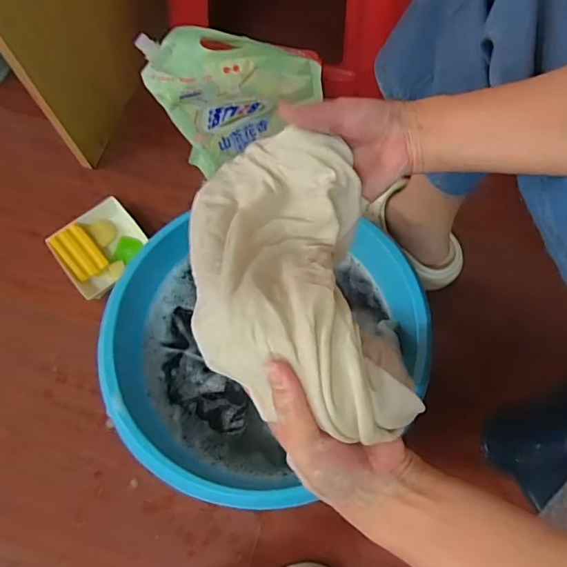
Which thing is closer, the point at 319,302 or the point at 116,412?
the point at 319,302

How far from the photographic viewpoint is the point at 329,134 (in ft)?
1.18

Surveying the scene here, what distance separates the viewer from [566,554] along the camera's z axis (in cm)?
25.4

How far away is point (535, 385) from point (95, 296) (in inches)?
25.88

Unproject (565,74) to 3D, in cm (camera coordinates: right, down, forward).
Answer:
(18.9, -14.0, 31.6)

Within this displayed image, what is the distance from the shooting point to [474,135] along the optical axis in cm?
34.5

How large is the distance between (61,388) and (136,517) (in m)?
0.21

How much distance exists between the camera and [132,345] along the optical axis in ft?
2.00

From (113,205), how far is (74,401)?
0.977ft

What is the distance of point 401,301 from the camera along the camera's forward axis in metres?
0.56

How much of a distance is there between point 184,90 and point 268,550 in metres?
0.58

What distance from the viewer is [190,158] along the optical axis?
763mm

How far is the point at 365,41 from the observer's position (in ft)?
2.06

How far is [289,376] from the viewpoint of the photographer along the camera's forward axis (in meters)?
0.26

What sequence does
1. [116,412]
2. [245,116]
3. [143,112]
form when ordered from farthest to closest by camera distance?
[143,112], [245,116], [116,412]

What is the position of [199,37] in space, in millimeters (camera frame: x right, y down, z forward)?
(-96, -281, 540)

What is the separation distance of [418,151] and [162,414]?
1.354 feet

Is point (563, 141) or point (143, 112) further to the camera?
point (143, 112)

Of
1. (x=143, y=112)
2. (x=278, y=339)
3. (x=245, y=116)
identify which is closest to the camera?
(x=278, y=339)

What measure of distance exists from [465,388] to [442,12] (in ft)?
1.68

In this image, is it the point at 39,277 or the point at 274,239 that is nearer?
the point at 274,239

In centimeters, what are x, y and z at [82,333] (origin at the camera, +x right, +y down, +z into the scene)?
(-29.7, 7.4, 69.9)

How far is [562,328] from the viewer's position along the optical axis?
27.26 inches
